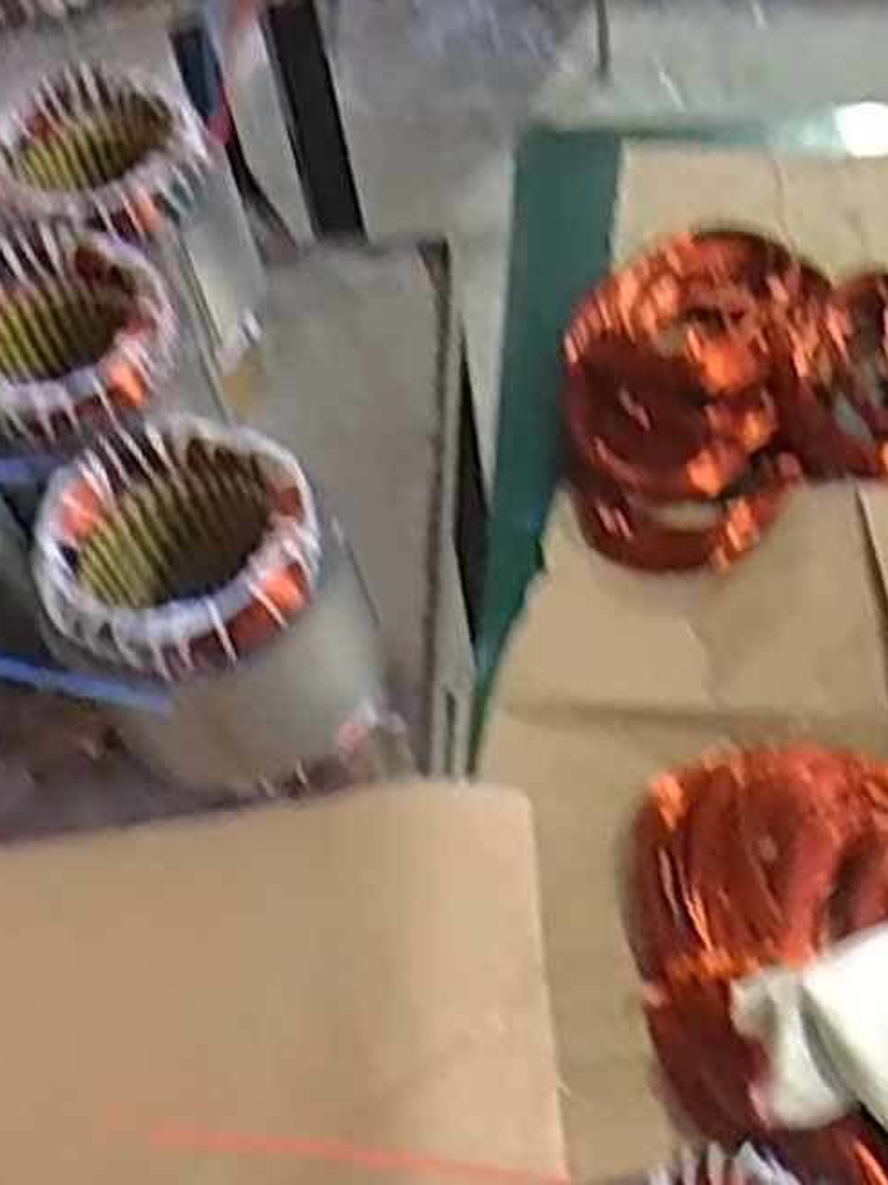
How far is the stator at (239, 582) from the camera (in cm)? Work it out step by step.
Opposite edges: (210, 419), (210, 794)
Actual size ≈ 20.3 cm
Apparent size = 794 - 419 = 375 px
Focal length ≈ 1420 px
Distance = focal length · actual size / apparent size = 1420 · 20.3 / 375 = 76.9 cm
